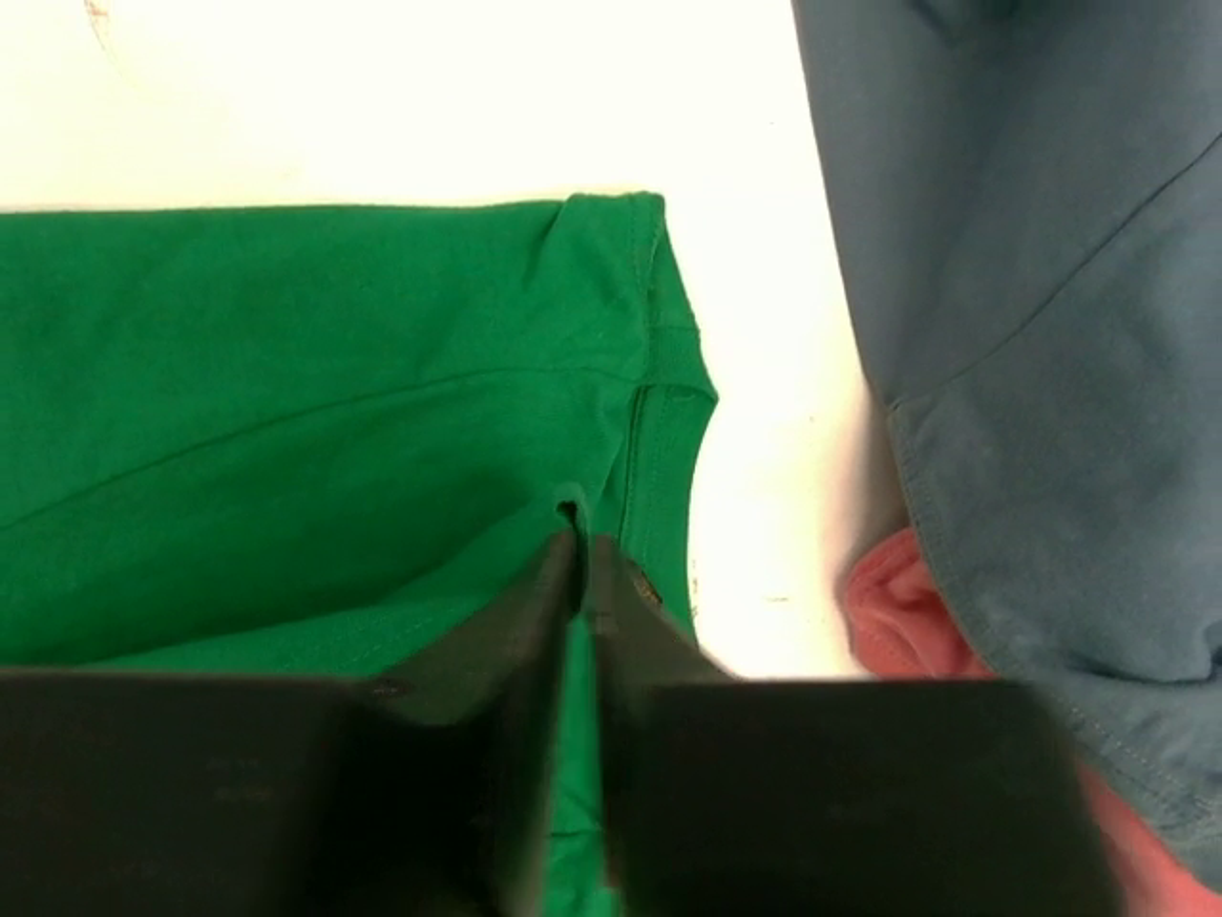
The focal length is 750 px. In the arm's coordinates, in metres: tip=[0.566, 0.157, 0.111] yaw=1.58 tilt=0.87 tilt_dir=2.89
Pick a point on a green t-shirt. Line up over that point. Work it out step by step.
Green t-shirt: at (289, 383)
Going straight down, the gripper lands at: (517, 512)
Error right in the picture ≈ -0.062 m
Error up in the picture ≈ 0.036 m
Picture right, in the arm's axes = (cos(yaw), sin(yaw)) = (cos(1.58), sin(1.58)) = (-0.009, 1.000)
Picture up, in the arm's axes = (-sin(yaw), cos(yaw)) = (-1.000, -0.009)
Move = error right * picture right + error up * picture up = -0.062 * (-0.009, 1.000) + 0.036 * (-1.000, -0.009) = (-0.035, -0.062) m
New position = tip + move = (0.566, 0.157) + (-0.035, -0.062) = (0.531, 0.095) m
Length of the move = sqrt((-0.035)^2 + (-0.062)^2) = 0.071 m
Lined up to begin with (within 0.02 m)? 0.071 >= 0.02, so no
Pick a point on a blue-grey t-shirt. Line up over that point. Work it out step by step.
Blue-grey t-shirt: at (1032, 287)
Going straight down, the gripper lands at: (517, 512)
Error right in the picture ≈ 0.146 m
Error up in the picture ≈ 0.068 m
Picture right, in the arm's axes = (cos(yaw), sin(yaw)) = (cos(1.58), sin(1.58)) = (-0.009, 1.000)
Picture up, in the arm's axes = (-sin(yaw), cos(yaw)) = (-1.000, -0.009)
Move = error right * picture right + error up * picture up = 0.146 * (-0.009, 1.000) + 0.068 * (-1.000, -0.009) = (-0.069, 0.145) m
New position = tip + move = (0.566, 0.157) + (-0.069, 0.145) = (0.497, 0.302) m
Length of the move = sqrt((-0.069)^2 + 0.145^2) = 0.161 m
Lined up to begin with (within 0.02 m)? 0.161 >= 0.02, so no
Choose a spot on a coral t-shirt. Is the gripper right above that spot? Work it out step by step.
Coral t-shirt: at (907, 612)
Going straight down, the gripper lands at: (517, 512)
Error right in the picture ≈ 0.131 m
Error up in the picture ≈ -0.036 m
Picture right, in the arm's axes = (cos(yaw), sin(yaw)) = (cos(1.58), sin(1.58)) = (-0.009, 1.000)
Picture up, in the arm's axes = (-sin(yaw), cos(yaw)) = (-1.000, -0.009)
Move = error right * picture right + error up * picture up = 0.131 * (-0.009, 1.000) + (-0.036) * (-1.000, -0.009) = (0.035, 0.131) m
New position = tip + move = (0.566, 0.157) + (0.035, 0.131) = (0.601, 0.288) m
Length of the move = sqrt(0.035^2 + 0.131^2) = 0.136 m
Lined up (within 0.02 m)? 0.136 >= 0.02, so no
